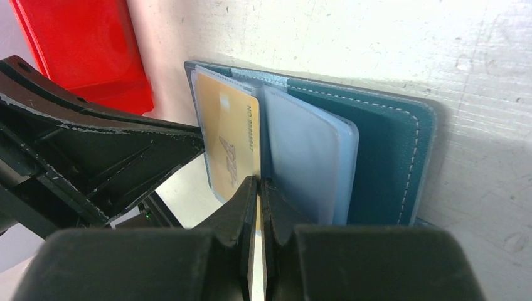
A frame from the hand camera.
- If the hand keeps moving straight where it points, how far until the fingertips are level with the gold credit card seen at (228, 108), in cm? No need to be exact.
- 3 cm
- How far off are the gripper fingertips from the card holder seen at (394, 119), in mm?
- 83 mm
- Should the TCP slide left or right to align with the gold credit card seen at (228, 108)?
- Left
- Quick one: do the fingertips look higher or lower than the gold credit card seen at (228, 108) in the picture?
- Lower
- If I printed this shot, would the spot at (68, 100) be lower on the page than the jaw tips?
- No
